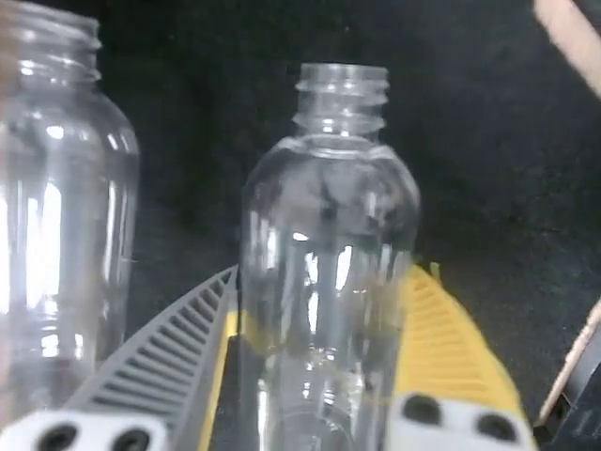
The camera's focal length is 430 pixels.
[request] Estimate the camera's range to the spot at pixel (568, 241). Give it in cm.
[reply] 12.8 cm
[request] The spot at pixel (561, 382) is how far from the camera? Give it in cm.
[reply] 14.3 cm
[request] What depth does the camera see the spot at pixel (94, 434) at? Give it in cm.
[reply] 8.2 cm
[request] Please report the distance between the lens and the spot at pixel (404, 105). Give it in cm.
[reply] 11.9 cm
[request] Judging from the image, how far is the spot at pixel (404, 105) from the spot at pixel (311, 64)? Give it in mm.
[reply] 28 mm
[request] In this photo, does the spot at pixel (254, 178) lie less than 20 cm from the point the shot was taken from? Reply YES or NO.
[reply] YES
